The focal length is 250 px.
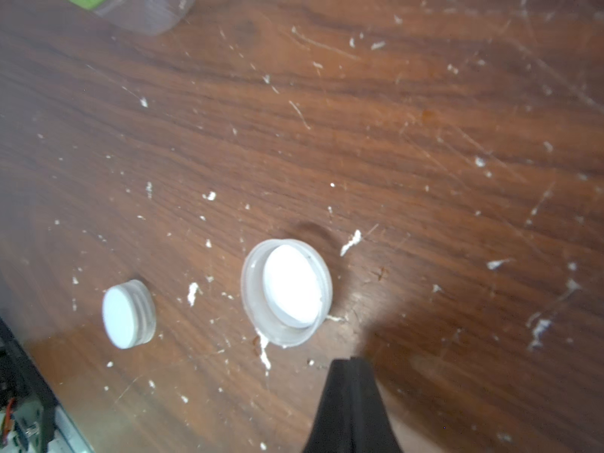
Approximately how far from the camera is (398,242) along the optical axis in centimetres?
9.0

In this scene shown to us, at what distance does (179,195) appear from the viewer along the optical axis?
0.16 m

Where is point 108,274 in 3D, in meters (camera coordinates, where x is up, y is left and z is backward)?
(-0.033, 0.142, -0.212)

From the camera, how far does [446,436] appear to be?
0.08 metres

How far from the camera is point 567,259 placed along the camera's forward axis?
0.06m

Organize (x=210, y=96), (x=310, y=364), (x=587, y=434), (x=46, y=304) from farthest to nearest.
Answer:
(x=46, y=304), (x=210, y=96), (x=310, y=364), (x=587, y=434)

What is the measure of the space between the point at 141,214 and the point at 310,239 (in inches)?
5.11

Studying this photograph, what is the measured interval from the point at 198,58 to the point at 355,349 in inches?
6.15

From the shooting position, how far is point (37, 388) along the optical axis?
303 mm

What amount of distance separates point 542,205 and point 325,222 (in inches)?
2.86

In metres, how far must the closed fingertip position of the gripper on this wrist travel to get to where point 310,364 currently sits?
0.02

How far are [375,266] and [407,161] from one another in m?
0.04

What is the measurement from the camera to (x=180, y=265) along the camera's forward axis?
6.43 inches

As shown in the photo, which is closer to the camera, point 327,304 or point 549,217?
point 549,217

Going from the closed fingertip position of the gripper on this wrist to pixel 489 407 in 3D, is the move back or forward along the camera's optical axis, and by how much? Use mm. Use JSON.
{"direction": "back", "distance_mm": 18}

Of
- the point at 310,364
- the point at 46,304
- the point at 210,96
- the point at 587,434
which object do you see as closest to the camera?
the point at 587,434

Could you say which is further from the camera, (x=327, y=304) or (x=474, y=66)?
(x=327, y=304)

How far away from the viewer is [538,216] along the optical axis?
6.6 cm

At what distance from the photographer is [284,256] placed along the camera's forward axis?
0.12m

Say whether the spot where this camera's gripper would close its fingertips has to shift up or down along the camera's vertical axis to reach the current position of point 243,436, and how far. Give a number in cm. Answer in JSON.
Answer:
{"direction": "down", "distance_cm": 5.5}

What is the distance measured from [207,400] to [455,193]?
0.17 meters

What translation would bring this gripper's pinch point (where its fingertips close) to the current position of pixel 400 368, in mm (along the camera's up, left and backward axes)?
(1, -23, 2)

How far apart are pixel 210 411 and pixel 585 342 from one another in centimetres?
17.7

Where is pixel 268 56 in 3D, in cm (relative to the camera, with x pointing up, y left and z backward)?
(7.2, 1.4, -11.8)

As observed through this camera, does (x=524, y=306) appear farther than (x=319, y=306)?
No

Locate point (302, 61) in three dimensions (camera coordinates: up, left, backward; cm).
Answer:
(6.5, -0.1, -10.9)

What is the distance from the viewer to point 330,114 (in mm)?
103
